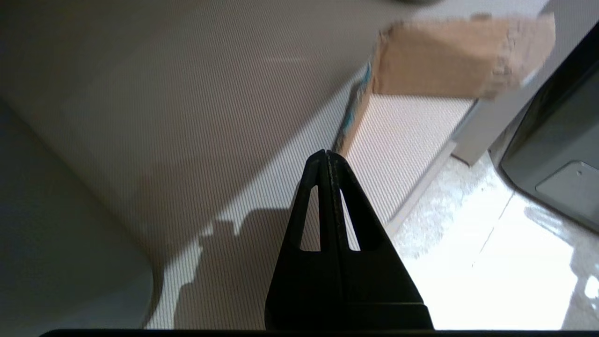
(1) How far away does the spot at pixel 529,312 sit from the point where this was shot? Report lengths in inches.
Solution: 19 in.
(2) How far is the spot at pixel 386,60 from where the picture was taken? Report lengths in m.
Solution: 0.15 m.
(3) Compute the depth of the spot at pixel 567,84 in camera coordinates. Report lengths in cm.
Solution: 43 cm.
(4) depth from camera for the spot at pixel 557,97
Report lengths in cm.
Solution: 45 cm.
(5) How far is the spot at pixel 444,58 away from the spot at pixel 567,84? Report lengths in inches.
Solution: 17 in.
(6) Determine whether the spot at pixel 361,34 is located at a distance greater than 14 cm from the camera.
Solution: Yep.
